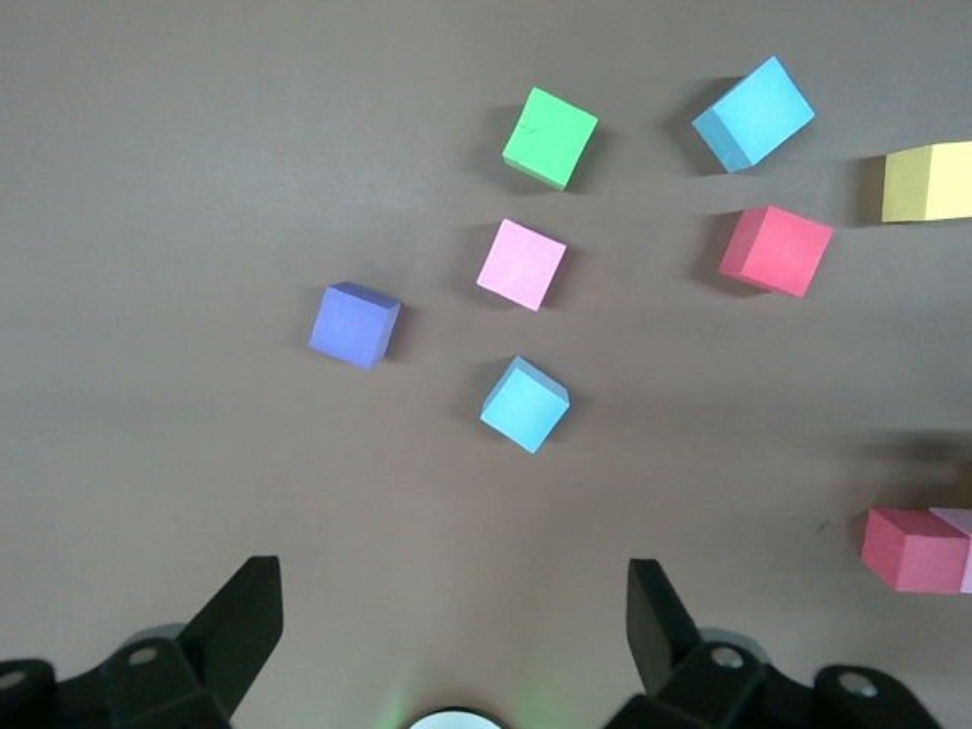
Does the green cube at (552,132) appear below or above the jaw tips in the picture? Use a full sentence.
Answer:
In the picture, the green cube at (552,132) is above the jaw tips.
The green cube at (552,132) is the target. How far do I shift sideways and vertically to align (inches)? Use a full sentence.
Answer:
For a straight-on approach to the green cube at (552,132), shift the end effector 2.4in to the right and 9.1in up.
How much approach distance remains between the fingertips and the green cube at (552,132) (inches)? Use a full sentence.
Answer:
Counting only the direction the gripper points, the green cube at (552,132) is ahead of the jaw tips by 13.6in.
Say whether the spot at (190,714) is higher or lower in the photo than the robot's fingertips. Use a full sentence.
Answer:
The spot at (190,714) is lower in the photo.
